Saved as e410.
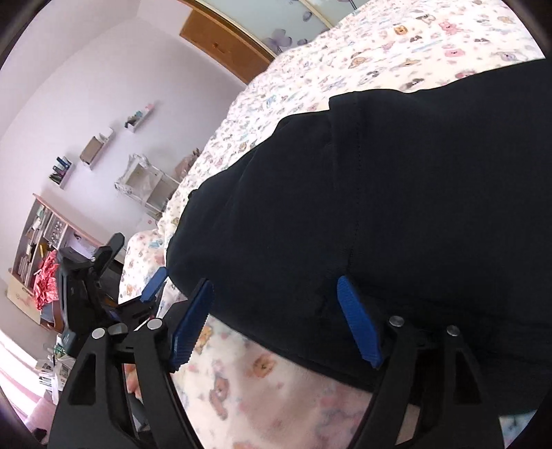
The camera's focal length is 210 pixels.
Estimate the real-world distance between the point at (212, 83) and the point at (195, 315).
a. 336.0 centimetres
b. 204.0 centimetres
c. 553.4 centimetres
a. 336.0 centimetres
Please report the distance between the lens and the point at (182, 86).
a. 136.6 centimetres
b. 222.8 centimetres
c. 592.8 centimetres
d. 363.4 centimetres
b. 222.8 centimetres
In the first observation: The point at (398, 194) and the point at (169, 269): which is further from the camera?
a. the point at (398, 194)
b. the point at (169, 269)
b. the point at (169, 269)
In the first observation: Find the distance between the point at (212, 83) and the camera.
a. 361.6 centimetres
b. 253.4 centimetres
b. 253.4 centimetres
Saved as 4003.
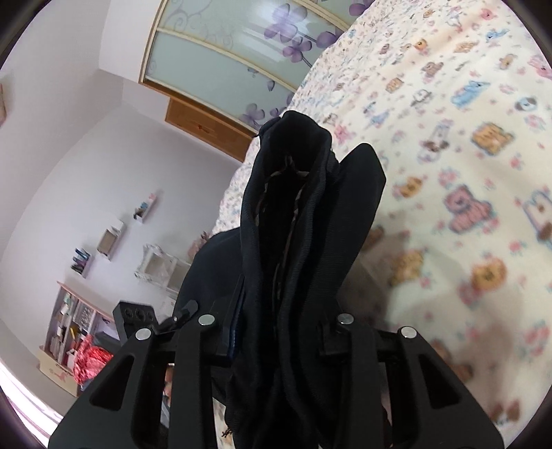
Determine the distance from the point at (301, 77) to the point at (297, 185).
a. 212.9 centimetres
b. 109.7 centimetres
a. 212.9 centimetres
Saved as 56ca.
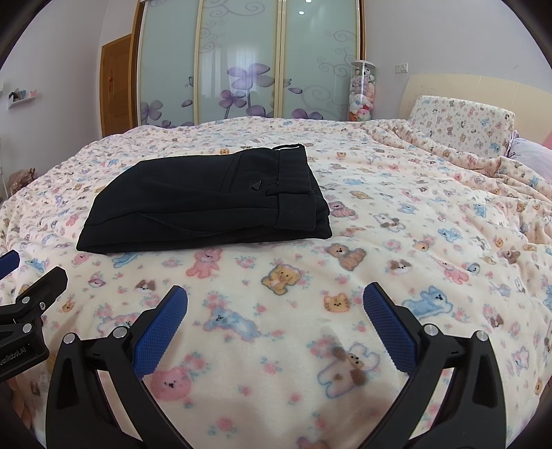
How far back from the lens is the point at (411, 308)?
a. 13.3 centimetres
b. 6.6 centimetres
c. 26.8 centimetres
a. 13.3 centimetres
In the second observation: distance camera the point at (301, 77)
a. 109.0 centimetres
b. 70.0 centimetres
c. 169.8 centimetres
c. 169.8 centimetres
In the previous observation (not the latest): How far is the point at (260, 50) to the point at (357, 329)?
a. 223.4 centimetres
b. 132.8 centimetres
a. 223.4 centimetres
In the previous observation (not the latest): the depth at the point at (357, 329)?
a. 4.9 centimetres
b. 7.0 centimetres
b. 7.0 centimetres
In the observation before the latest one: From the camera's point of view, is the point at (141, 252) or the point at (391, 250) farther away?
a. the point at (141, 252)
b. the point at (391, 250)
a. the point at (141, 252)
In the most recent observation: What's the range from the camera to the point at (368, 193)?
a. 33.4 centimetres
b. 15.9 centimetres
a. 33.4 centimetres
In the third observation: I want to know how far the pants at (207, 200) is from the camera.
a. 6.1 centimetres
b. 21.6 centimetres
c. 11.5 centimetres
b. 21.6 centimetres
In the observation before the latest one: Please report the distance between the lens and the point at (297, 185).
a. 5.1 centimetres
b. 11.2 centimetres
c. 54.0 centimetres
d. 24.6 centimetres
b. 11.2 centimetres
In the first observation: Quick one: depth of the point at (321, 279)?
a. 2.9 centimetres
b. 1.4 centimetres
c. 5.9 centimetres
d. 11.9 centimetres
d. 11.9 centimetres
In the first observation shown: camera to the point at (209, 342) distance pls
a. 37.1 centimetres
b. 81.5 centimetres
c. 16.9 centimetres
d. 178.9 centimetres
c. 16.9 centimetres
